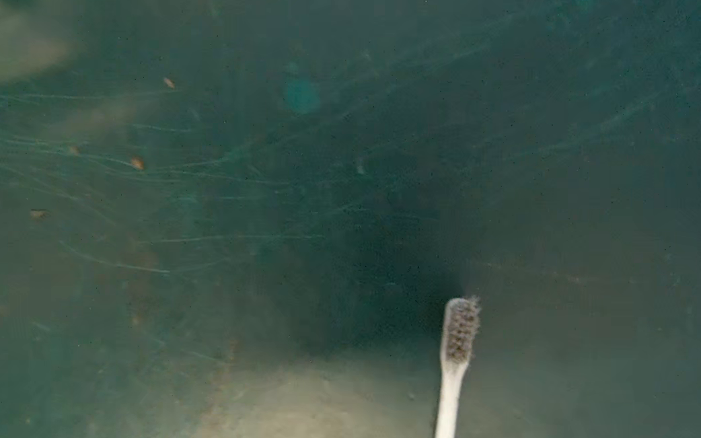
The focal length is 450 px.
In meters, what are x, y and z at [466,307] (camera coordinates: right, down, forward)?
(0.042, 0.030, 0.160)

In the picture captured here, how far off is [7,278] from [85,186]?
1.61 inches

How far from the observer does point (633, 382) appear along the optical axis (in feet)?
0.514

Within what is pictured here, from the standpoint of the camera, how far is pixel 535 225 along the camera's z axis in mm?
163

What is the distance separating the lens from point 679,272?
6.28 inches

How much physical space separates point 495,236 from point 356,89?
0.072m

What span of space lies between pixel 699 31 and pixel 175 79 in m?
0.197

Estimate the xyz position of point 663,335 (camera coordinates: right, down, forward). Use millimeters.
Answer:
(115, 40, 158)

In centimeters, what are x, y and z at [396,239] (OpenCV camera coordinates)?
(1.8, 0.7, 16.5)

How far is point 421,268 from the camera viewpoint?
0.163 metres

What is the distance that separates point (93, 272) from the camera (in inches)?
6.59

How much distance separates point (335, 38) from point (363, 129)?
0.033 meters

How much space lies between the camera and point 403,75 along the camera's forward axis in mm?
170

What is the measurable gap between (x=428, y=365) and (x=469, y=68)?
0.103m

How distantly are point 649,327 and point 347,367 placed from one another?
111mm

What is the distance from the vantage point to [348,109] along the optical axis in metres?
0.169

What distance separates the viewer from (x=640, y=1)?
16.9 cm

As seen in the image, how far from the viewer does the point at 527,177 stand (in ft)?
0.540
